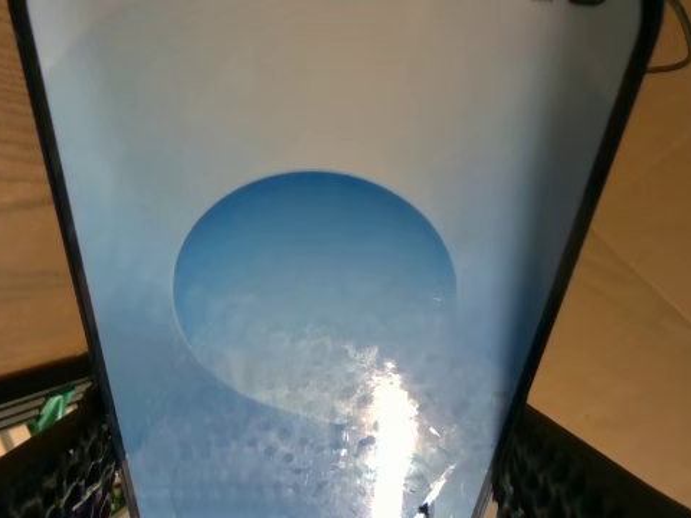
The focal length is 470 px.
Depth estimate for the surface at (28, 446), please.
1: 13.6 centimetres 2: 6.7 centimetres
2: 6.7 centimetres
what is distance between the surface at (303, 288) and the surface at (506, 161)
1: 2.1 centimetres 2: 3.5 centimetres
2: 3.5 centimetres
how far the surface at (413, 151) from the surface at (498, 259)
Give it in cm.
2.1 centimetres
What depth would a depth sensor at the camera report for the surface at (413, 151)?
1: 6.6 centimetres 2: 10.7 centimetres
1: 6.6 centimetres
